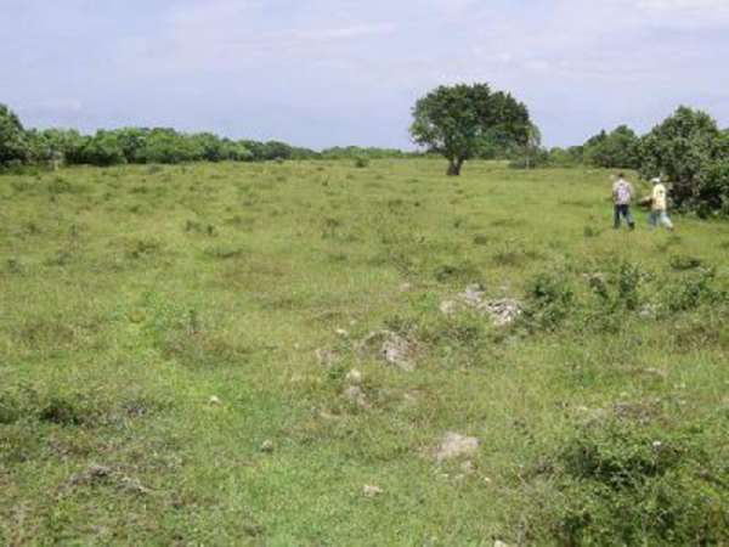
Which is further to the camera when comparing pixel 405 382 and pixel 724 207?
pixel 724 207

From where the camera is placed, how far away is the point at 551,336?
13.4 m

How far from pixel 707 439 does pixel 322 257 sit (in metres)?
13.7

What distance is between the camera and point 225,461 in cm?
864

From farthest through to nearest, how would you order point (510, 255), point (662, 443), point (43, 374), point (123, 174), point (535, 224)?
point (123, 174) > point (535, 224) > point (510, 255) > point (43, 374) > point (662, 443)

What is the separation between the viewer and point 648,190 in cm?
3319

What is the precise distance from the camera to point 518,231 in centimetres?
2469

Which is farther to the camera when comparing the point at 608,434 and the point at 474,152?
the point at 474,152

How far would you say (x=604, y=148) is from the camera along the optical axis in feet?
219

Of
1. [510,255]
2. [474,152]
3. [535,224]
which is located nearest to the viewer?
[510,255]

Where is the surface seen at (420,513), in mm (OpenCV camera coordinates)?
(527, 2238, 7688)

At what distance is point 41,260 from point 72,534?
13.7 metres

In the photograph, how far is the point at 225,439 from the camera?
9266 millimetres

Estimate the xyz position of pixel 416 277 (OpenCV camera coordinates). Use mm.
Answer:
(1139, 94, 18188)

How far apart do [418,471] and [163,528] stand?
9.17ft

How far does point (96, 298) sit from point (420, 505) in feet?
32.8

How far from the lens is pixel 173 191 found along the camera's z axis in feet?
111

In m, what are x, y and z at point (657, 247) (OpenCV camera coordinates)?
(7.65, -0.68, 21.50)

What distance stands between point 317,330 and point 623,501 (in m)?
7.59

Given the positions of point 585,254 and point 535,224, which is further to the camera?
point 535,224

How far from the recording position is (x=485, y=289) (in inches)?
663

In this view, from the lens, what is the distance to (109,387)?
10.5m

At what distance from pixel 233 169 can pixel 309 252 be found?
2460 cm
